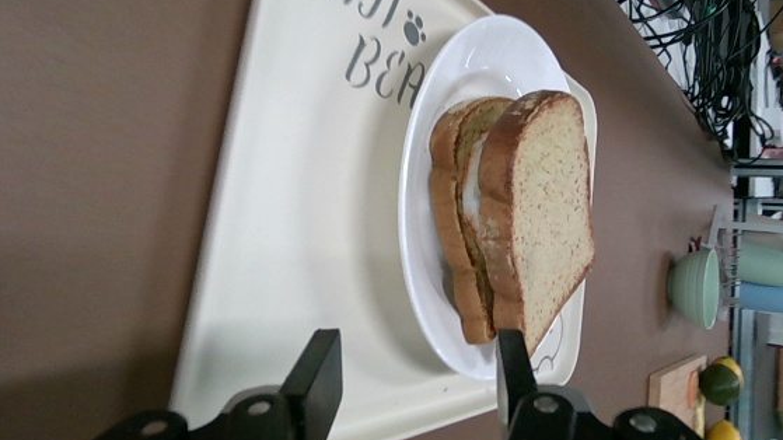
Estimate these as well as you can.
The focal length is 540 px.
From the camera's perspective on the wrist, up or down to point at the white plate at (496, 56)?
Up
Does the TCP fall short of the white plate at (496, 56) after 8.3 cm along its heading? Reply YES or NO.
YES
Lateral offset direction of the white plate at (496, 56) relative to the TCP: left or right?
Right
